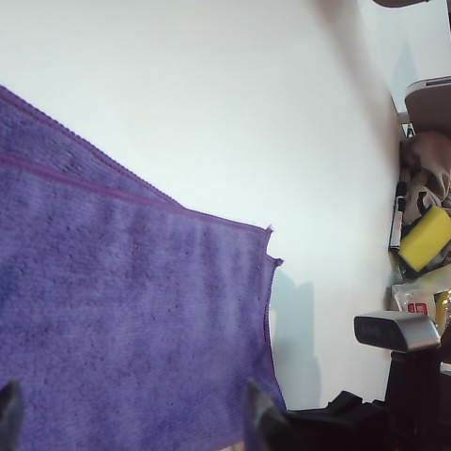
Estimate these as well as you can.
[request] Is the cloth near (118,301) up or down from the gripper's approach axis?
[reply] The gripper should go down.
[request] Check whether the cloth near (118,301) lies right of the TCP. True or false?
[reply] False.
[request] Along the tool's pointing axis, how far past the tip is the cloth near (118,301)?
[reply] The cloth near (118,301): 106 millimeters.
